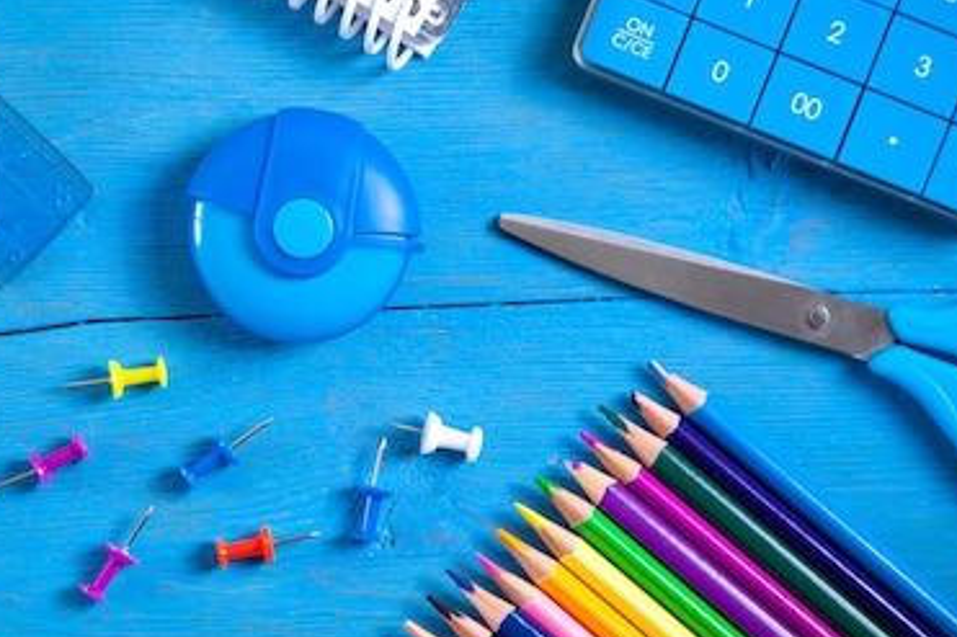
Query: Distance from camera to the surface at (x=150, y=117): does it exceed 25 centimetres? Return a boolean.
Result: True
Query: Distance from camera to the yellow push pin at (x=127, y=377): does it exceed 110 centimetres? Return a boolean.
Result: False
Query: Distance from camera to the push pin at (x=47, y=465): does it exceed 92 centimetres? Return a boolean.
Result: False
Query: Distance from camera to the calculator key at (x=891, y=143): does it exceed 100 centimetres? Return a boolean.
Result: False
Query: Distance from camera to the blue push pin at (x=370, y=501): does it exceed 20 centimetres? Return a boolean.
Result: True
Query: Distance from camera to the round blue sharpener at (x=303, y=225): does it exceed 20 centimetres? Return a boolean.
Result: True
